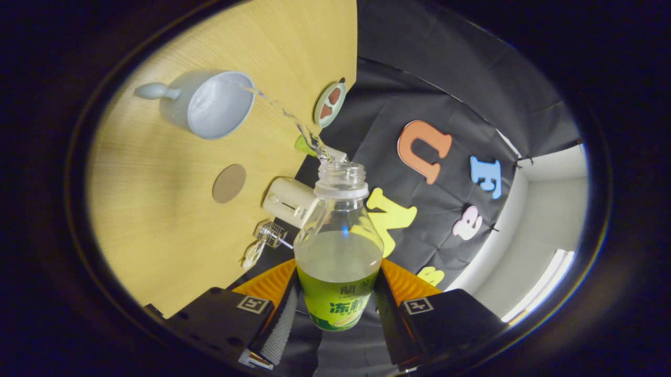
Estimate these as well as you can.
For my depth test, please say which of pixel <421, 285> and pixel <369, 136> is the farther object.
Answer:
pixel <369, 136>
What's the distance from my viewpoint to pixel <405, 289>? I need it in cm. Roughly is fine.
Answer:
8 cm
Give me the range from the camera to pixel <322, 108>. I need it in cm. Roughly is fine.
Answer:
54 cm
What's the camera depth reading for pixel <361, 250>? I need it in cm. Roughly is fine.
Answer:
9 cm
Let me know the depth of pixel <364, 142>. I need it in cm. Roughly is fine.
Answer:
76 cm
